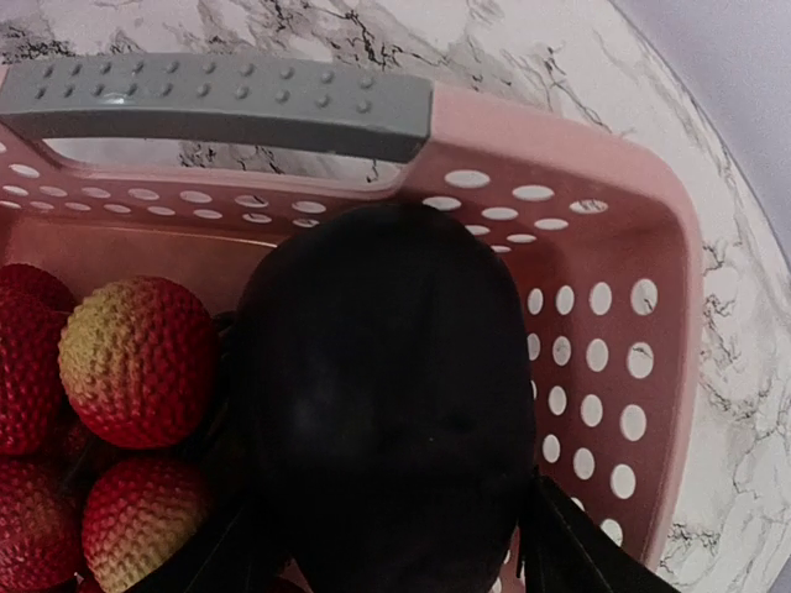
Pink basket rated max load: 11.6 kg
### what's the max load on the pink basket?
11.6 kg

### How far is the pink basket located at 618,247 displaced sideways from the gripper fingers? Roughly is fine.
6 cm right.

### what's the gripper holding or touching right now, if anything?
It appears to have a large, smooth, very dark rounded object between its fingers.

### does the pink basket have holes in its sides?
Yes, its sides are perforated with rows of holes.

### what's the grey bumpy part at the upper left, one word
Handle

